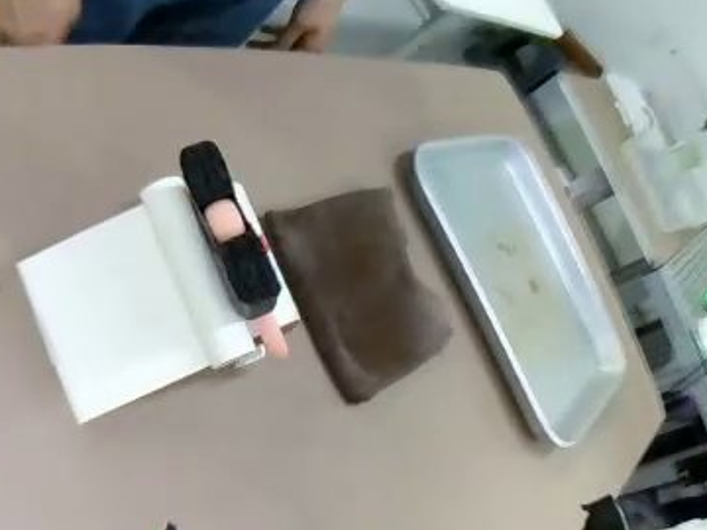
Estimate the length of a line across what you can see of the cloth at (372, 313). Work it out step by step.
Actual size: about 16.1 cm
Edge pixels: (324, 201), (400, 378)
Apparent size = sqrt((400 - 324)^2 + (378 - 201)^2) = 193 px
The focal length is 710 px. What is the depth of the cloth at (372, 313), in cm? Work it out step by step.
Distance = focal length * actual size / apparent size = 710 * 16.1 / 193 = 59.2 cm
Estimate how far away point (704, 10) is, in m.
2.965
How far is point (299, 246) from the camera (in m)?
0.555
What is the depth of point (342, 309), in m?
0.572
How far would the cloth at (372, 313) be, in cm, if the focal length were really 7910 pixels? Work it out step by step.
Distance = focal length * actual size / apparent size = 7910 * 16.1 / 193 = 659.8 cm
